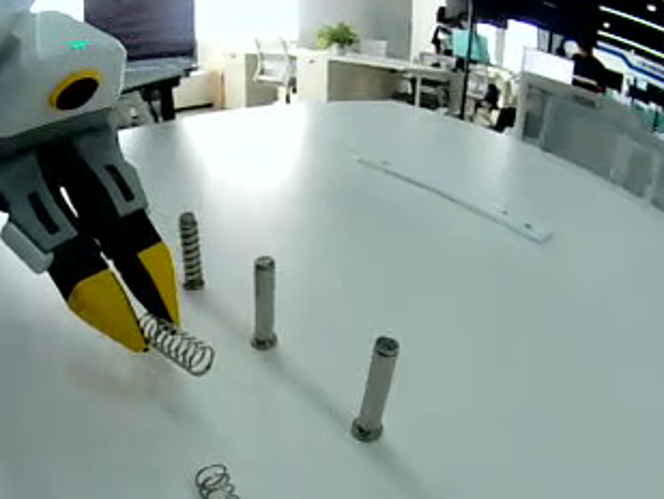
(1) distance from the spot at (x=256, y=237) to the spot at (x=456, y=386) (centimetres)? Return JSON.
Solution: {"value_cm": 22.7}
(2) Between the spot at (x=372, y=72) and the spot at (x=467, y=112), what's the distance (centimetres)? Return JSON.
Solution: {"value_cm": 105.1}
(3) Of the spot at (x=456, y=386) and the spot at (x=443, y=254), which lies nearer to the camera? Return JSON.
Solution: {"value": "spot at (x=456, y=386)"}
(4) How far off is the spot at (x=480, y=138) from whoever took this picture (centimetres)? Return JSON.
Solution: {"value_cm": 97.2}
